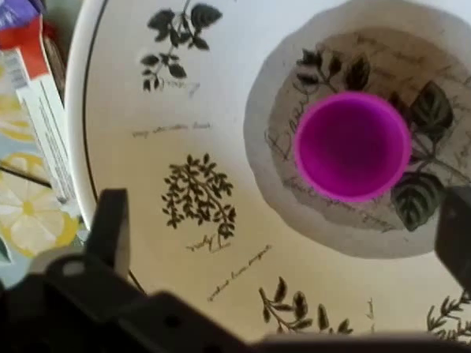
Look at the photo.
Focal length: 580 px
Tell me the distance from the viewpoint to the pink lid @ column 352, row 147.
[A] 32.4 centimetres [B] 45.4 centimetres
[A]
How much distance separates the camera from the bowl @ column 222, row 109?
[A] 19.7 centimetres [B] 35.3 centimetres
[B]
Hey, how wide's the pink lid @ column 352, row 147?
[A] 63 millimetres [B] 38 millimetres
[A]
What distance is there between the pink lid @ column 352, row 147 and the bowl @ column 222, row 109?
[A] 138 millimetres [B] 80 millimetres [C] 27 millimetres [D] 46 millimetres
[B]
